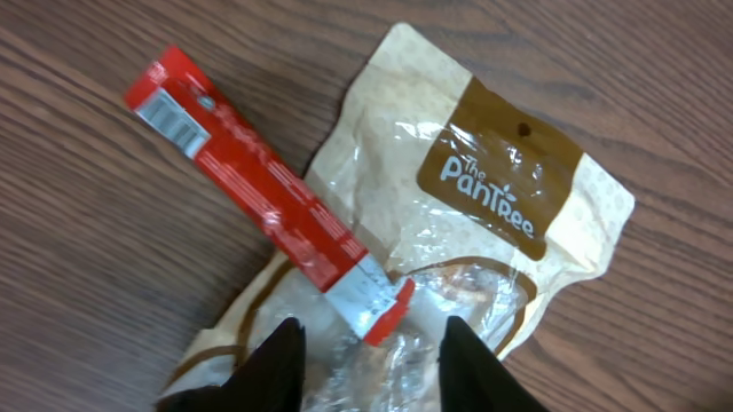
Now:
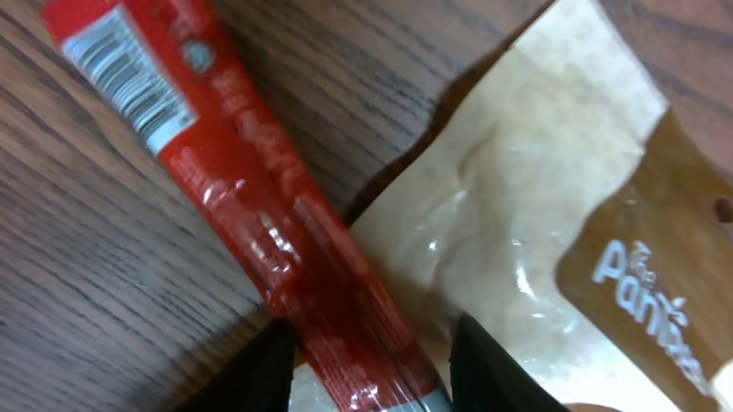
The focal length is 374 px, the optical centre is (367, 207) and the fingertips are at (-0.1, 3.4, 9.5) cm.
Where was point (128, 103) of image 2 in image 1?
[173, 133]
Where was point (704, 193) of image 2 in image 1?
[509, 122]
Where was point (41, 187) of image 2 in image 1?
[129, 189]
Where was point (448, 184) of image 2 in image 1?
[349, 145]
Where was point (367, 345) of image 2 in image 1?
[322, 239]
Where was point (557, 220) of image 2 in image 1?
[411, 150]
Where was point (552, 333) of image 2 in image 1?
[424, 214]
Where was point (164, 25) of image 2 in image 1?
[187, 90]
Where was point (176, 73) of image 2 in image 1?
[195, 114]
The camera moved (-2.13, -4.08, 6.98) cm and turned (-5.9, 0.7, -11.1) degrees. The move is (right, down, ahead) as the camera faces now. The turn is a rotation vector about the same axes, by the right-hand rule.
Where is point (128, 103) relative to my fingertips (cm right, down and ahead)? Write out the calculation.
In image 1: (173, 133)
Lens distortion: small
Corrected for the turn = (173, 133) rotated by (5.9, -0.7, 11.1) degrees = (183, 53)
Disparity in x = 183 - 128 = 55 px
Pixels from centre = 183 - 367 = -184 px
Depth = (focal length * move right - pixels from centre * move ahead) / disparity = (374 * (-2.13) - (-184) * 6.98) / 55 = (-796.62 - (-1284.32)) / 55 = 487.7 / 55 = 8.9 cm
Right of the camera = (x - centre x) * depth / focal length = (128 - 367) * 8.9 / 374 = -5.7 cm
Down from the camera = (y - centre y) * depth / focal length = (103 - 207) * 8.9 / 374 = -2.5 cm
Offset = (right, down, depth) - fingertips = (-5.7, -2.5, 8.9) - (-0.1, 3.4, 9.5) = (-5.6, -5.9, -0.6) cm
Between the fingers? no
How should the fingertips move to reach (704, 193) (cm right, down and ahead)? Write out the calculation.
In image 1: (509, 122)
Lens distortion: small
Corrected for the turn = (509, 122) rotated by (5.9, -0.7, 11.1) degrees = (525, 111)
Disparity in x = 525 - 704 = -179 px
Pixels from centre = 525 - 367 = 158 px
Depth = (focal length * move right - pixels from centre * move ahead) / disparity = (374 * (-2.13) - 158 * 6.98) / (-179) = (-796.62 - 1102.84) / (-179) = -1899.46 / (-179) = 10.6 cm
Right of the camera = (x - centre x) * depth / focal length = (704 - 367) * 10.6 / 374 = 9.6 cm
Down from the camera = (y - centre y) * depth / focal length = (193 - 207) * 10.6 / 374 = -0.4 cm
Offset = (right, down, depth) - fingertips = (9.6, -0.4, 10.6) - (-0.1, 3.4, 9.5) = (9.7, -3.8, 1.1) cm
Between the fingers? no
